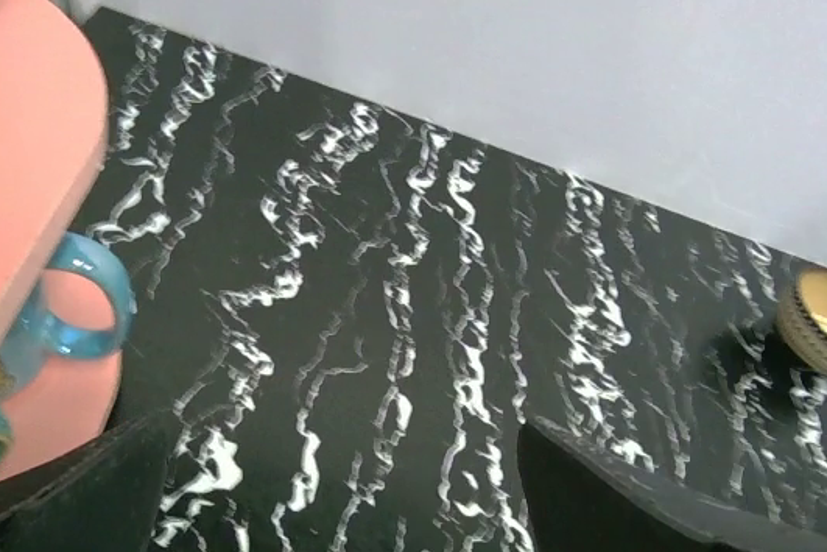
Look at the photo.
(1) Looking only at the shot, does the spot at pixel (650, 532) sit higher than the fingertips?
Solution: No.
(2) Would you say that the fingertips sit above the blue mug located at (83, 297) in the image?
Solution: No.
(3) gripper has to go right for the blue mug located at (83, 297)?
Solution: no
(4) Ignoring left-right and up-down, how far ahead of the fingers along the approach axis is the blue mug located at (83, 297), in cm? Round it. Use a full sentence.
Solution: Depth-wise, along the approach, the blue mug located at (83, 297) lies in front of the fingers by 17 cm.
